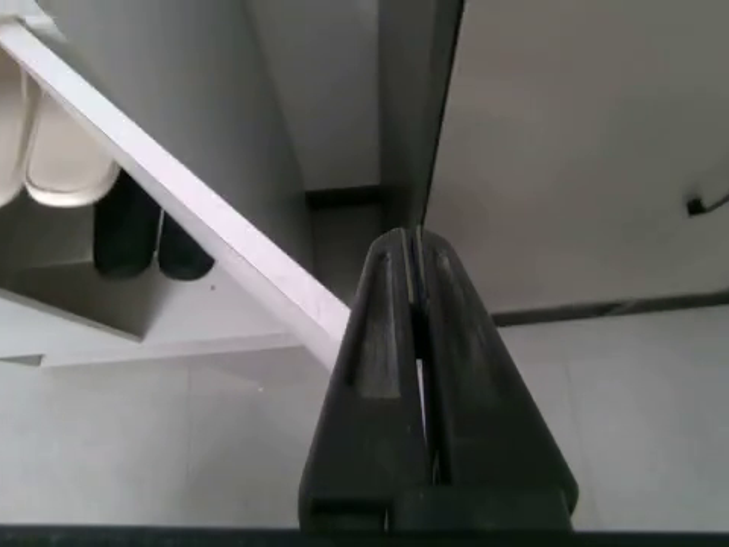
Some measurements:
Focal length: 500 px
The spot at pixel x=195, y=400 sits one hundred three centimetres from the camera.
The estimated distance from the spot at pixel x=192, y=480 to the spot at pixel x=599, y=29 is one hundred two centimetres.
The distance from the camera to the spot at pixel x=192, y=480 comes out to ninety-nine centimetres.
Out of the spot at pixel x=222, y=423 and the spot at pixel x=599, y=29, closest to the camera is the spot at pixel x=599, y=29.
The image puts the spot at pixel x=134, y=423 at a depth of one hundred two centimetres.
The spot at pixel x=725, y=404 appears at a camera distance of one hundred centimetres.
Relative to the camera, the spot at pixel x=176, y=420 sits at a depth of one hundred two centimetres.
